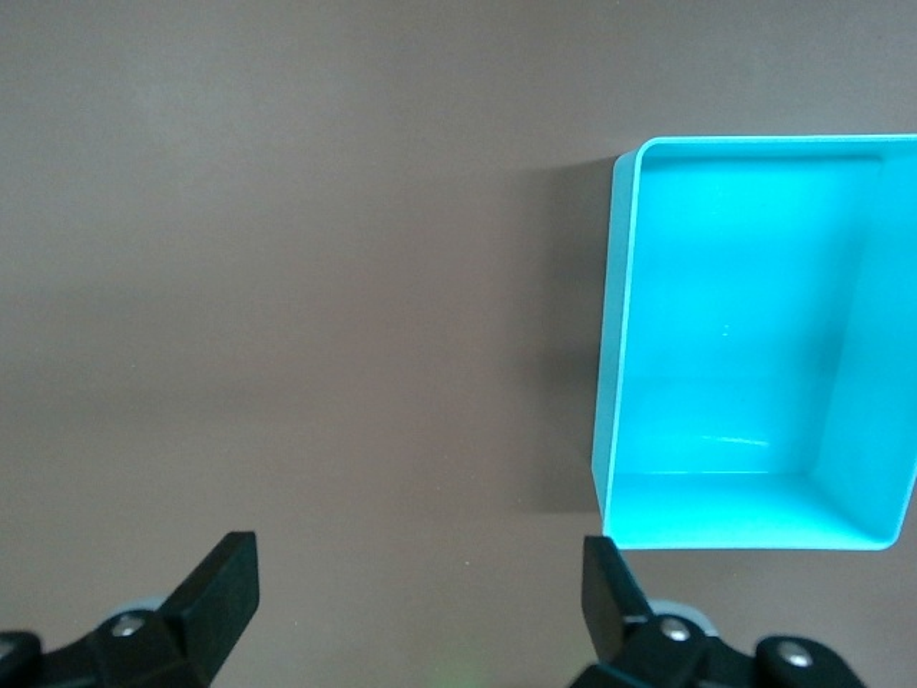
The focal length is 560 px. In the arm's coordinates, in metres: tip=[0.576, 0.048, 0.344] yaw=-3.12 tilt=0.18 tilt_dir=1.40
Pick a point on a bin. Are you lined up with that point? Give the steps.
Bin: at (613, 357)
Where the gripper would land: (459, 300)
Offset right in the image ≈ 0.119 m
Offset up in the image ≈ -0.027 m
Image right, in the arm's axes = (cos(yaw), sin(yaw)) = (cos(-3.12), sin(-3.12)) = (-1.000, -0.022)
Image up, in the arm's axes = (-sin(yaw), cos(yaw)) = (0.022, -1.000)
Move = offset right * image right + offset up * image up = 0.119 * (-1.000, -0.022) + (-0.027) * (0.022, -1.000) = (-0.120, 0.024) m
Target = tip + move = (0.576, 0.048) + (-0.120, 0.024) = (0.456, 0.072) m
Distance to move = sqrt((-0.120)^2 + 0.024^2) = 0.122 m
Lined up (within 0.02 m)? 0.122 >= 0.02, so no
